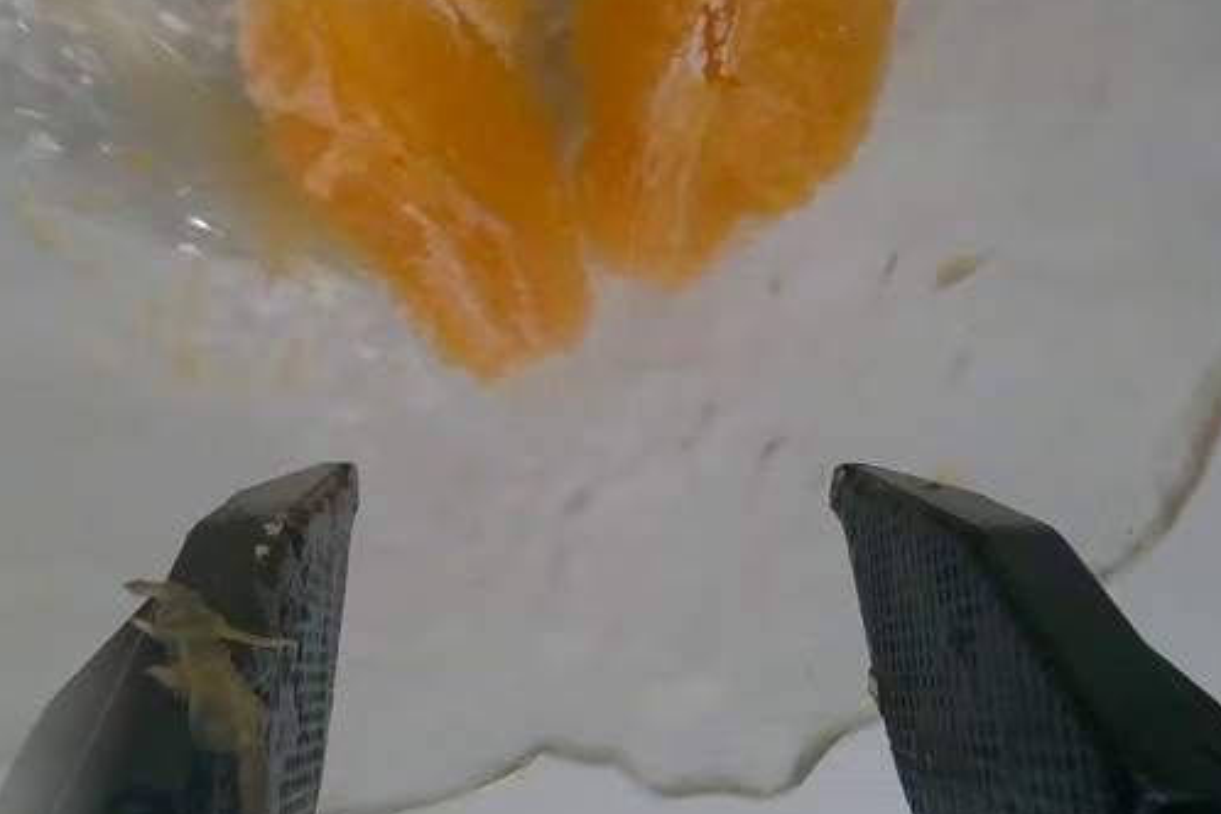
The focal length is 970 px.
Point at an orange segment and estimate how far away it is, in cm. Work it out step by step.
Location: (736, 6)
Edge pixels: (577, 57), (886, 57)
Apparent span = 886 − 577 = 309 px
Actual span ≈ 3.7 cm
Distance from the camera = focal length × actual span ÷ apparent span = 970 × 3.7 ÷ 309 = 11.6 cm
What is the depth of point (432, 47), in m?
0.118
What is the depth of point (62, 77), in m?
0.130
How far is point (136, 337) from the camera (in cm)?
15.6
